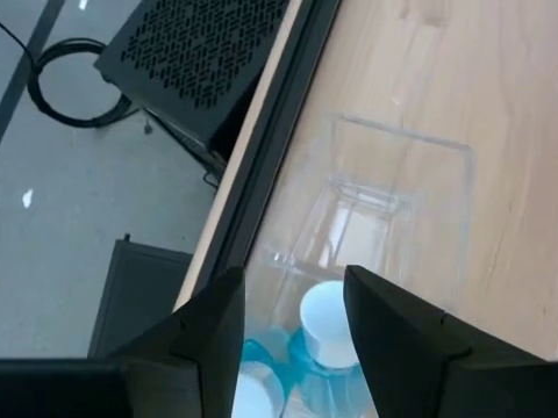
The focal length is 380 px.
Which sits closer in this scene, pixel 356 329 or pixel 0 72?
pixel 356 329

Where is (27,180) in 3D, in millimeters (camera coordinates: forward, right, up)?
(1191, -832, 94)

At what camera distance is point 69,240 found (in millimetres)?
1138

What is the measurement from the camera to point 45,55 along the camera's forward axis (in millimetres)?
946

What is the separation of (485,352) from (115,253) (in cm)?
59.4

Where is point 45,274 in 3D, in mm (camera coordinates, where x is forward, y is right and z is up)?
(1127, -728, -205)

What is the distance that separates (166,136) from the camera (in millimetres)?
1161

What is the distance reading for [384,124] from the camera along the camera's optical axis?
0.710 ft

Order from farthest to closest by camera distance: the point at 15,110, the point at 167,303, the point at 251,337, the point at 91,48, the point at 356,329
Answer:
the point at 15,110, the point at 91,48, the point at 167,303, the point at 251,337, the point at 356,329

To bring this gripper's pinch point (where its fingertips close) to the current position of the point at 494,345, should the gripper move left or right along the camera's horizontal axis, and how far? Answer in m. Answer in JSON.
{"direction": "right", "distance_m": 0.032}

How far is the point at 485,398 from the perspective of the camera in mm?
51

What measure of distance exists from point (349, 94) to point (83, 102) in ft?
4.036

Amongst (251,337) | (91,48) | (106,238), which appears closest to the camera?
(251,337)

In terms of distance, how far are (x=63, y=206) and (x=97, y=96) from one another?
373mm

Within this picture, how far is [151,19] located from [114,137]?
0.701 metres

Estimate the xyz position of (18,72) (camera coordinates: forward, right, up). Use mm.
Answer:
(1270, -921, 482)

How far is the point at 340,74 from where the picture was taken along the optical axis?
225 mm

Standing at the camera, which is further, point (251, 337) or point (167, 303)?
point (167, 303)

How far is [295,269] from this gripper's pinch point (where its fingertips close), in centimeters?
9.7

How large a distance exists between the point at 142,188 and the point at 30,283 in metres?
0.465

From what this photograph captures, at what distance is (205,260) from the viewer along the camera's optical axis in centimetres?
19.3

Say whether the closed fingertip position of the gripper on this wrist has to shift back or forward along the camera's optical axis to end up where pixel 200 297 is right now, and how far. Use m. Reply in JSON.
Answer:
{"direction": "back", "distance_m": 0.029}

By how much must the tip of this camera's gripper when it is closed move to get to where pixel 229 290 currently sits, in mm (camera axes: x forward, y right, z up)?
(-24, -15, 1)

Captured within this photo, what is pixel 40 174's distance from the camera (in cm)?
119.0

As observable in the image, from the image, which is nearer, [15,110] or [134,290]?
[134,290]

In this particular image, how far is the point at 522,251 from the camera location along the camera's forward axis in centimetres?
19.6

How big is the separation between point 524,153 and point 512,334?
0.094m
